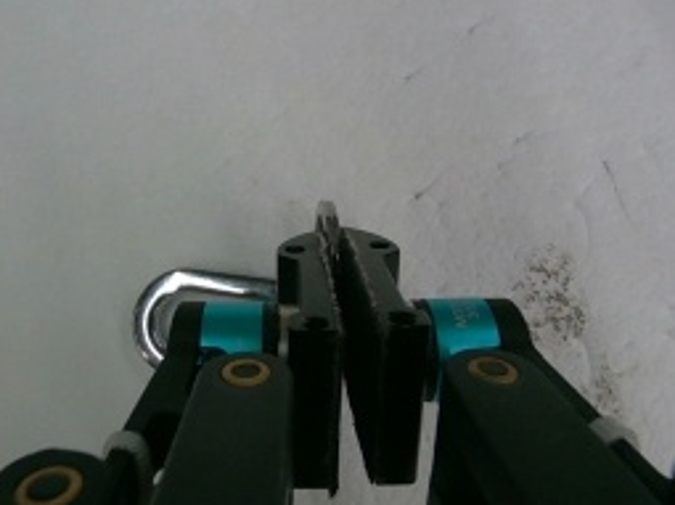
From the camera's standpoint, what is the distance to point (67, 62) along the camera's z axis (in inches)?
5.08

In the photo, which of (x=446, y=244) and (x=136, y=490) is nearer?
(x=136, y=490)

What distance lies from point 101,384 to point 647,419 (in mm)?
116

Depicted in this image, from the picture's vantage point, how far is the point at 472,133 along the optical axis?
13.6cm

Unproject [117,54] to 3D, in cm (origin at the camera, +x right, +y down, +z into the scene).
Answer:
(-5.2, -4.7, 13.0)

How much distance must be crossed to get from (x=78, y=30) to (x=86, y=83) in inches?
0.54

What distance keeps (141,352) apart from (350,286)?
5.4 centimetres

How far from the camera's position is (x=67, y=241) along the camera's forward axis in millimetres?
123

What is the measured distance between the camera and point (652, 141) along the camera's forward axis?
0.458 ft

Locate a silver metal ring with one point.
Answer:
(160, 300)

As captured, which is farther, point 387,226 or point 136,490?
point 387,226

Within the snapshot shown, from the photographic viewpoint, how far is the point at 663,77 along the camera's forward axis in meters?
0.14

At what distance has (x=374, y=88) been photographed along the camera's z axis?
13.5cm

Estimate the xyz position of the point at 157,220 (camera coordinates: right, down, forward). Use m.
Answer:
(-0.040, -0.007, 0.125)

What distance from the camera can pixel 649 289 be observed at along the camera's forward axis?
0.440 feet

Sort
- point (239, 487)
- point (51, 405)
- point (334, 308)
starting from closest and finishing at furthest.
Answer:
point (239, 487) → point (334, 308) → point (51, 405)

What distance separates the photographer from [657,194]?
0.14 meters

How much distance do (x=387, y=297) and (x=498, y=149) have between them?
0.07 m
